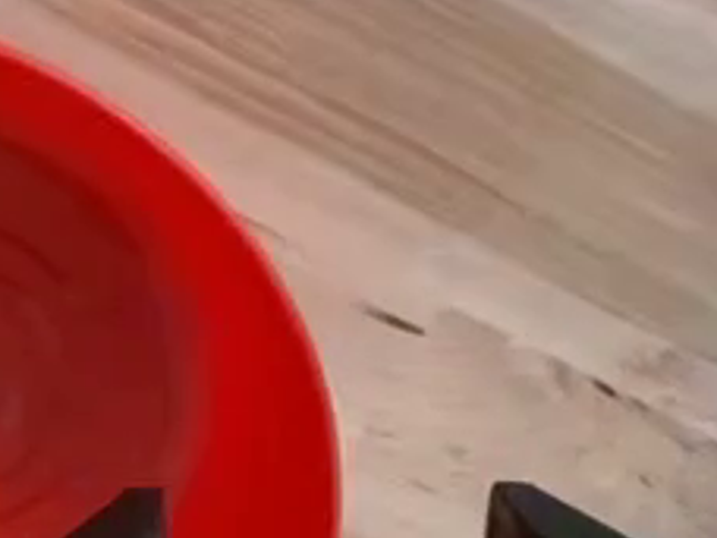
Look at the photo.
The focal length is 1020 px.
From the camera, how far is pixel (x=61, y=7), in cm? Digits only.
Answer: 14.9
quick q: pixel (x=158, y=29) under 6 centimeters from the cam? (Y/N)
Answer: N
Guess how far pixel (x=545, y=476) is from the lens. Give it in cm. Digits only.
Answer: 19.1
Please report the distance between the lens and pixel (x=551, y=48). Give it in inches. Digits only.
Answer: 6.5
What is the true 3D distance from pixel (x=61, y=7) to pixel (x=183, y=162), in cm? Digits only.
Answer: 2.9
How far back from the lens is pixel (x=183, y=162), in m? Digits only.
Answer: 0.148
